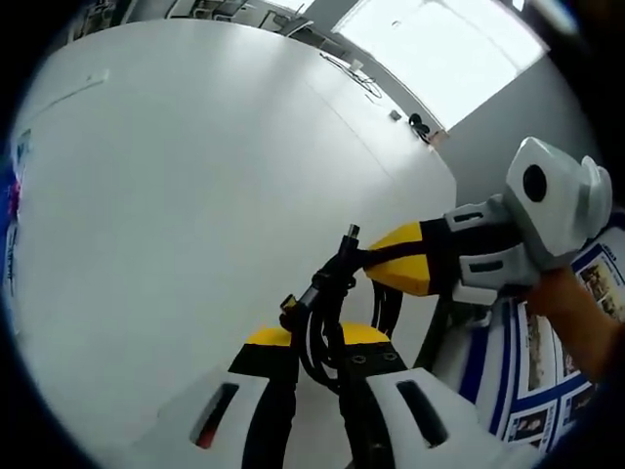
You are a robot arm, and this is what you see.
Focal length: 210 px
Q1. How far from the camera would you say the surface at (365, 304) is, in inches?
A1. Approximately 8.1 in.

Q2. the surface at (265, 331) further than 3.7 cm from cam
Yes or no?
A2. Yes.

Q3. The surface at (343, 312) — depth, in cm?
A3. Approximately 18.5 cm.

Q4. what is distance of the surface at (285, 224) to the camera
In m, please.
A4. Approximately 0.192 m.

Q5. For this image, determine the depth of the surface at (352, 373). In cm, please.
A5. Approximately 6.1 cm.

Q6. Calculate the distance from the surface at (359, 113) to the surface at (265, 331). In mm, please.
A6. Approximately 581 mm.

